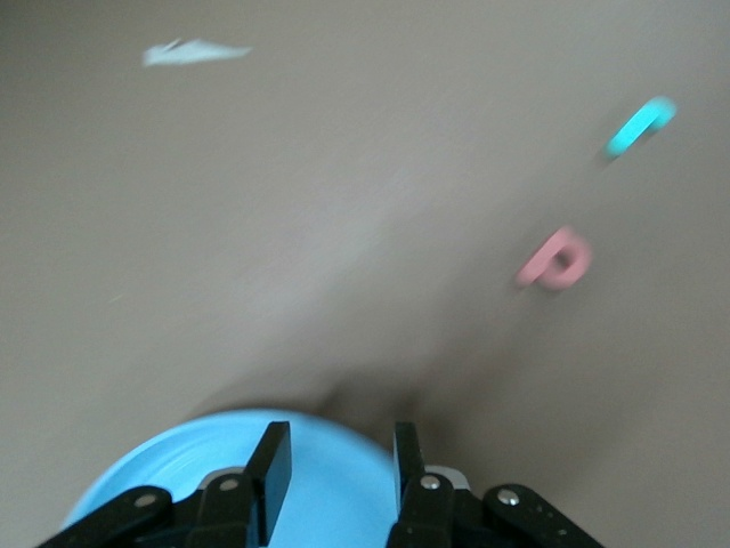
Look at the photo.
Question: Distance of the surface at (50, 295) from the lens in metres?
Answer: 0.233 meters

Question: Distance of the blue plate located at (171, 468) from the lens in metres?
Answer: 0.220 meters

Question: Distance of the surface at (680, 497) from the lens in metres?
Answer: 0.226 meters

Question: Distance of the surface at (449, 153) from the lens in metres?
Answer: 0.233 meters

